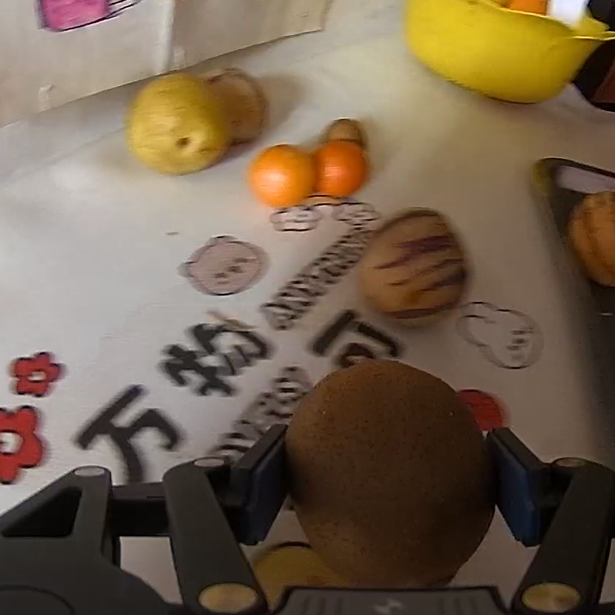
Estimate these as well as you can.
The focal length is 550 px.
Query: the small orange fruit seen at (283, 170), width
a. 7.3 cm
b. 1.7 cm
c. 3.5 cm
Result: c
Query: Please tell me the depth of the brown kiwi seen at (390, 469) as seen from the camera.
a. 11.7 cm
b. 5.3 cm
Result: a
